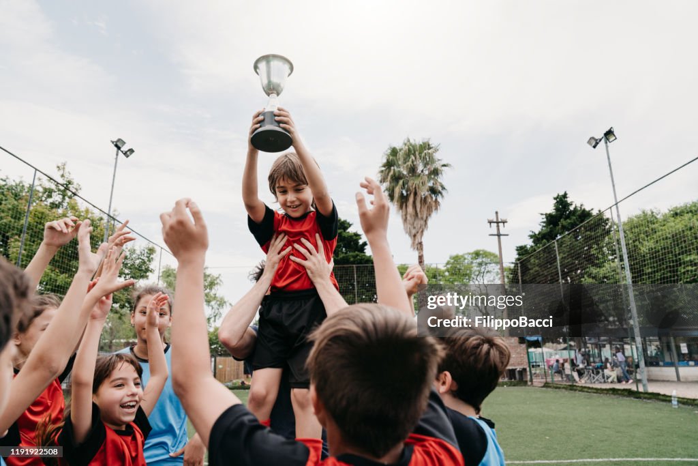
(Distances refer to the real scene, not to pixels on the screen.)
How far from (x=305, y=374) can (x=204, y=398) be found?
3.80 feet

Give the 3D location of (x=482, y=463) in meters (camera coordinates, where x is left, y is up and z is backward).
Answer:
(-0.51, -0.89, -1.77)

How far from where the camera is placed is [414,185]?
22.5 m

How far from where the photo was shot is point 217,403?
3.49ft

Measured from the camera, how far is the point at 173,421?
2.97 m

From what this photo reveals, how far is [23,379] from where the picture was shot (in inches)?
64.1

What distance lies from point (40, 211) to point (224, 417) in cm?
1797

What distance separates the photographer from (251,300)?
7.18 ft

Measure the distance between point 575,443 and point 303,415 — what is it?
22.5 feet

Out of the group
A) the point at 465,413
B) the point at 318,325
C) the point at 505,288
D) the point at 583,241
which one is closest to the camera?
the point at 465,413

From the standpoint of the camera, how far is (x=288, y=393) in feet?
7.78

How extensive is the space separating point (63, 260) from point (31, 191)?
9257mm

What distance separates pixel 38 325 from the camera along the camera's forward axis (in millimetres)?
2311

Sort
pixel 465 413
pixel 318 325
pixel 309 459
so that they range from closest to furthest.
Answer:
pixel 309 459 < pixel 465 413 < pixel 318 325

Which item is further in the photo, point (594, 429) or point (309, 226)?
point (594, 429)

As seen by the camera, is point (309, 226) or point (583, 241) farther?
point (583, 241)

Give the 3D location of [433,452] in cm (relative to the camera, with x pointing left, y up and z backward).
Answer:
(-22, -56, -118)

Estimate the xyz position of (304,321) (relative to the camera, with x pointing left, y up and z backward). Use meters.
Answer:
(0.22, -0.43, -2.27)

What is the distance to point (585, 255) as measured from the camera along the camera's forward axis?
21.3 meters

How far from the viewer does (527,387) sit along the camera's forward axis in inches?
877

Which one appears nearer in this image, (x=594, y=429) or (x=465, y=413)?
(x=465, y=413)

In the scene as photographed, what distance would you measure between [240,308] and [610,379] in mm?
27772

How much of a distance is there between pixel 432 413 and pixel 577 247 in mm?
22142
